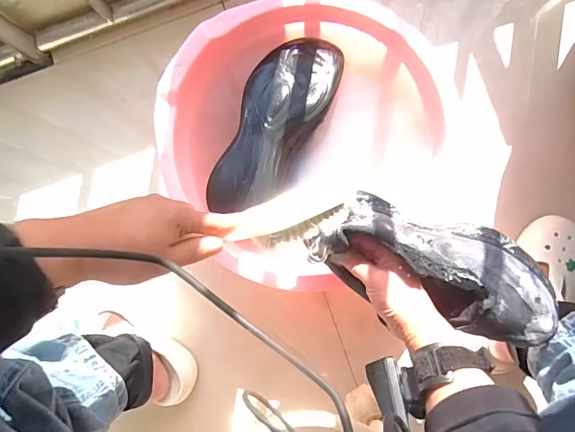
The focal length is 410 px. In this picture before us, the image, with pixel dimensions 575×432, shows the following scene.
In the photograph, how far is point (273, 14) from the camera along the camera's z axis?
544 millimetres

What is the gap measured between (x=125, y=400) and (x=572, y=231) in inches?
24.75

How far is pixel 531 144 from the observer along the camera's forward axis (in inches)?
24.57

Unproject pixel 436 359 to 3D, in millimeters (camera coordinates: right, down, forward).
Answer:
(121, 117, 327)

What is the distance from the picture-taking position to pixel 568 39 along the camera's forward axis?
613 millimetres

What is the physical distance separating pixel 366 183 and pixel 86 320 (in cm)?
44.0

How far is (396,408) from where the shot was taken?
347 millimetres

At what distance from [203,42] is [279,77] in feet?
0.335

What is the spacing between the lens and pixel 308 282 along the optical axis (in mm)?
625

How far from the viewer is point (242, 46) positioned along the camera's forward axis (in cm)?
54.1

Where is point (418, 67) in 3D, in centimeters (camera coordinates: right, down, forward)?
(16.1, -18.2, 50.6)

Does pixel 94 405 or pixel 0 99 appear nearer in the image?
pixel 94 405

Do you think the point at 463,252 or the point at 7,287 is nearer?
the point at 7,287

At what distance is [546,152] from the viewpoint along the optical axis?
0.623 m

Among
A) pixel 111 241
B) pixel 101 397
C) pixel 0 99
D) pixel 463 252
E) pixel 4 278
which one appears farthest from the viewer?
pixel 0 99

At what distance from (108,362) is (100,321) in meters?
0.094

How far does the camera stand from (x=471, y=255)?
1.326ft

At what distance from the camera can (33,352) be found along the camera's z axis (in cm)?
44.6

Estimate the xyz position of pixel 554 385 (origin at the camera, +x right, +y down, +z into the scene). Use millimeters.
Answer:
(251, 159, 374)

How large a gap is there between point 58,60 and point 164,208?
0.538 meters

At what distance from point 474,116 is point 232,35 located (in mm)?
374

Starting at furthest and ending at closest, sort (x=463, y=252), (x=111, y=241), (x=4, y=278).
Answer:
(x=463, y=252) → (x=111, y=241) → (x=4, y=278)
